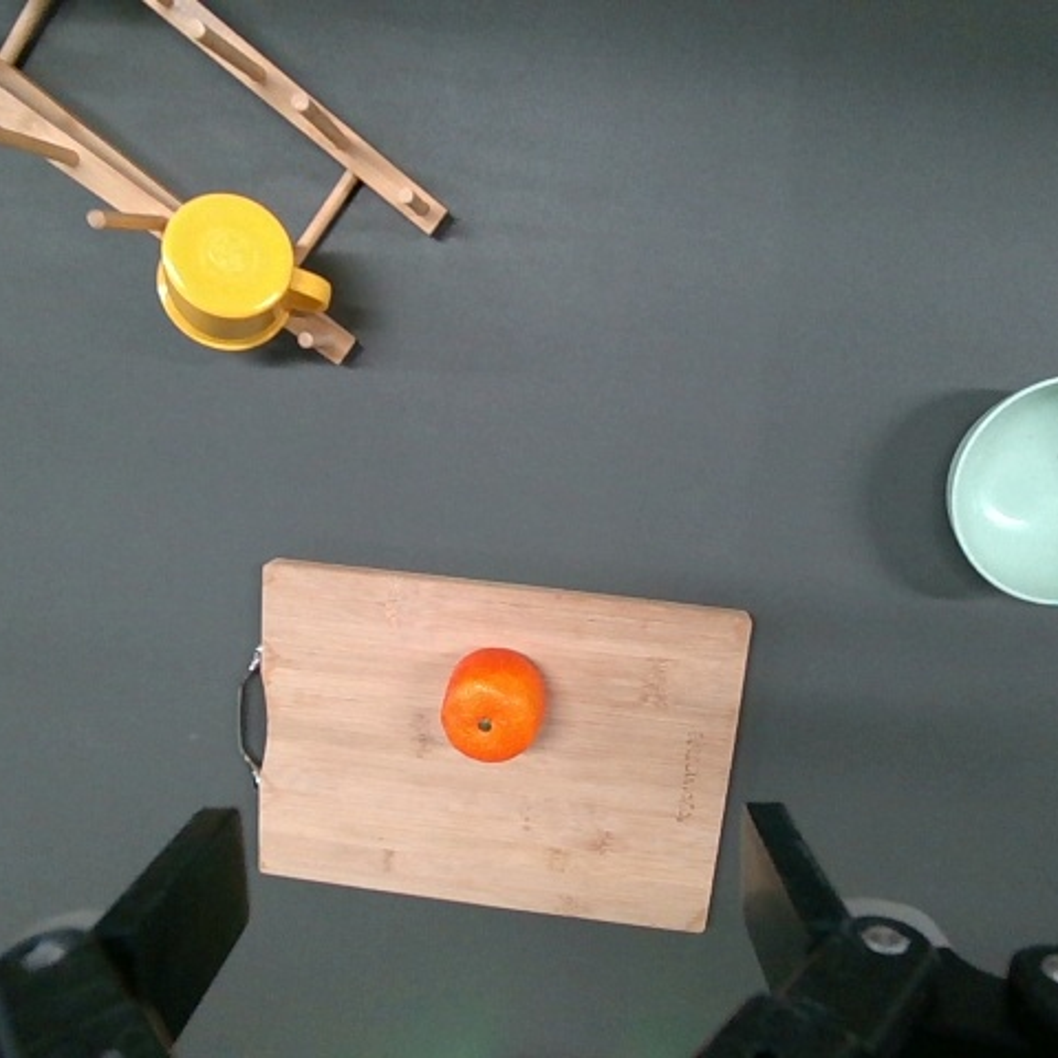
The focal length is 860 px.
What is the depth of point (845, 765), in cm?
58.9
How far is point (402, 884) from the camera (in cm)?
62.3
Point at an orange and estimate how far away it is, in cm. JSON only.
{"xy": [494, 702], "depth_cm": 52.9}
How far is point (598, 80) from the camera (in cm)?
51.7
